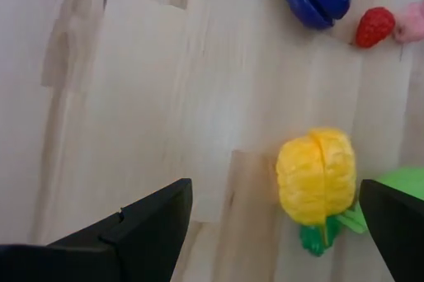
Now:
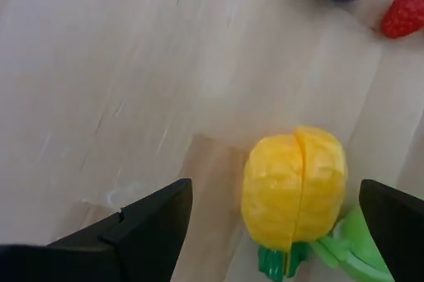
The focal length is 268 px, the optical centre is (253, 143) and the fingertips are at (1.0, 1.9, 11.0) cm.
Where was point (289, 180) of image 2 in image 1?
[313, 168]
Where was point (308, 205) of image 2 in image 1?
[331, 183]
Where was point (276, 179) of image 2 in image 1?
[304, 168]
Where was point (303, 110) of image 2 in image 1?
[311, 115]
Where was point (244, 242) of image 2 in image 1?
[286, 228]
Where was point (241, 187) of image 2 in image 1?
[276, 183]
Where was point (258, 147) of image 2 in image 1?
[284, 149]
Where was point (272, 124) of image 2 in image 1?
[290, 131]
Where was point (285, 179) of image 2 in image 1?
[310, 167]
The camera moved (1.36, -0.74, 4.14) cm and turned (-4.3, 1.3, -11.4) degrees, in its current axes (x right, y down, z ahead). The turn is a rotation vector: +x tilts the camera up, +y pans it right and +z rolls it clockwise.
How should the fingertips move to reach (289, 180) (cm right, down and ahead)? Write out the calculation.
Same point in image 1: (313, 168)
Lens distortion: small
With the camera's turn undone = (313, 168) rotated by (4.3, -1.3, 11.4) degrees = (302, 159)
Parallax in y = 159 - 180 = -21 px
Pixels from centre = 159 - 143 = 16 px
Depth = (focal length · move down - pixels from centre · move ahead) / parallax = (268 · (-0.74) - 16 · 4.14) / (-21) = (-198.32 - 66.24) / (-21) = -264.56 / (-21) = 12.6 cm
Right of the camera = (x - centre x) · depth / focal length = (289 - 253) · 12.6 / 268 = 1.7 cm
Down from the camera = (y - centre y) · depth / focal length = (180 - 143) · 12.6 / 268 = 1.7 cm
From the fingertips = (right, down, depth) - fingertips = (1.7, 1.7, 12.6) - (1.0, 1.9, 11.0) = (0.7, -0.2, 1.6) cm
If I closed now, would that point be between the fingertips? no
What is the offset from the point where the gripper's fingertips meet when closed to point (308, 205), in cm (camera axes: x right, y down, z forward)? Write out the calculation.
Same point in image 1: (331, 183)
Lens distortion: small
With the camera's turn undone = (331, 183) rotated by (4.3, -1.3, 11.4) degrees = (316, 176)
Parallax in y = 176 - 205 = -29 px
Pixels from centre = 176 - 143 = 33 px
Depth = (focal length · move down - pixels from centre · move ahead) / parallax = (268 · (-0.74) - 33 · 4.14) / (-29) = (-198.32 - 136.62) / (-29) = -334.94 / (-29) = 11.5 cm
Right of the camera = (x - centre x) · depth / focal length = (308 - 253) · 11.5 / 268 = 2.4 cm
Down from the camera = (y - centre y) · depth / focal length = (205 - 143) · 11.5 / 268 = 2.7 cm
From the fingertips = (right, down, depth) - fingertips = (2.4, 2.7, 11.5) - (1.0, 1.9, 11.0) = (1.4, 0.8, 0.5) cm
If I closed now, would that point be between the fingertips? yes
